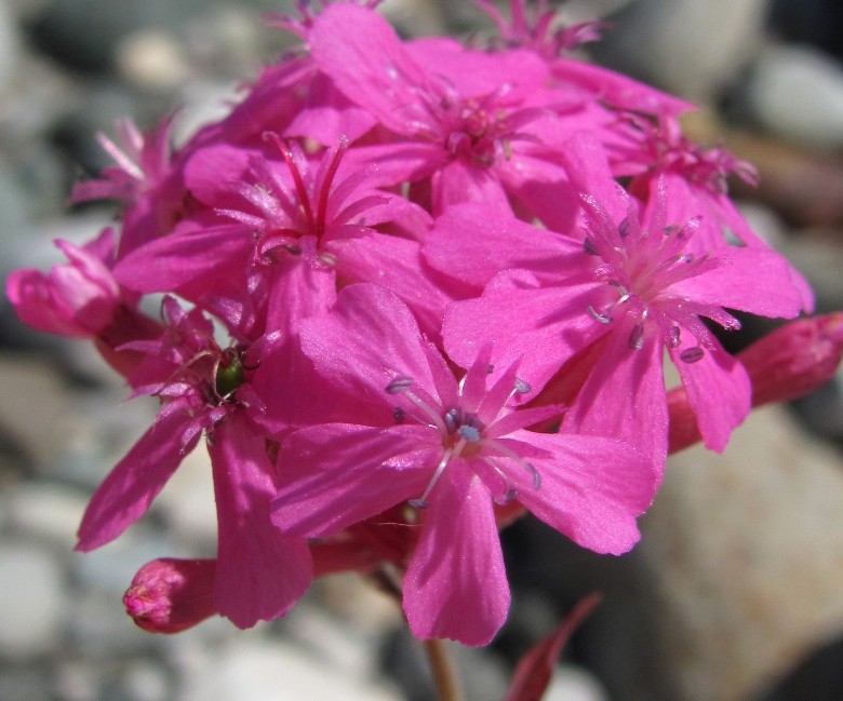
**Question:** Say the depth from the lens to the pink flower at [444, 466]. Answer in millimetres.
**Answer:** ~57 mm

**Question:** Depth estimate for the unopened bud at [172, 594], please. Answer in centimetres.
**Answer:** ~6.3 cm

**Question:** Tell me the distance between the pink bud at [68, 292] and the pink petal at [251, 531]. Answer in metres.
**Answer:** ~0.016 m

